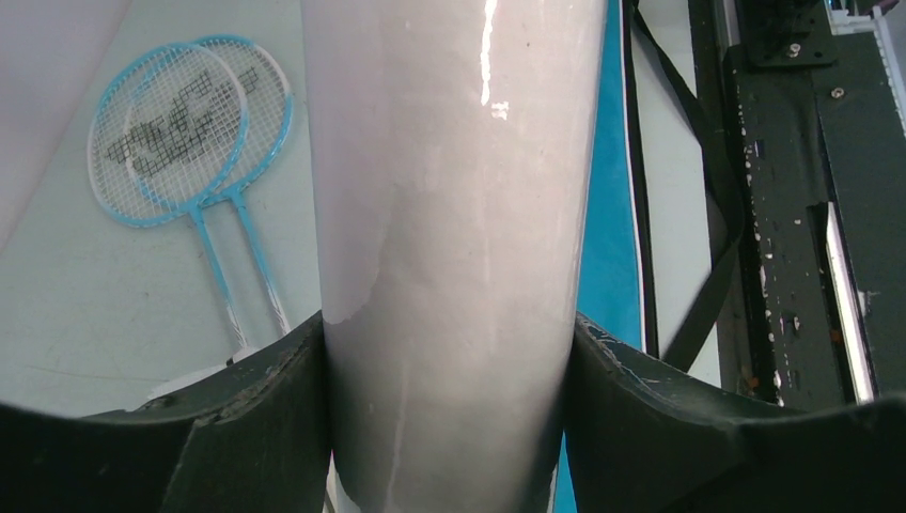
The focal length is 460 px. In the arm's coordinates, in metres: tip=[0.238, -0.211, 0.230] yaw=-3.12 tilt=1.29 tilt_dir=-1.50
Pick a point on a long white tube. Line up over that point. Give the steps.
Long white tube: pixel (451, 82)
Where the gripper would land: (450, 312)
Offset right in the picture ~ 0.016 m
Offset up in the picture ~ 0.015 m
Picture right, in the arm's axes = (cos(yaw), sin(yaw)) = (cos(-3.12), sin(-3.12)) = (-1.000, -0.022)
Picture up, in the arm's axes = (-sin(yaw), cos(yaw)) = (0.022, -1.000)
Move = offset right * picture right + offset up * picture up = 0.016 * (-1.000, -0.022) + 0.015 * (0.022, -1.000) = (-0.016, -0.015) m
New position = tip + move = (0.238, -0.211) + (-0.016, -0.015) = (0.222, -0.226) m
Distance to move = sqrt((-0.016)**2 + (-0.015)**2) = 0.022 m
Lined up before the move (within 0.02 m)? 0.022 >= 0.02, so no
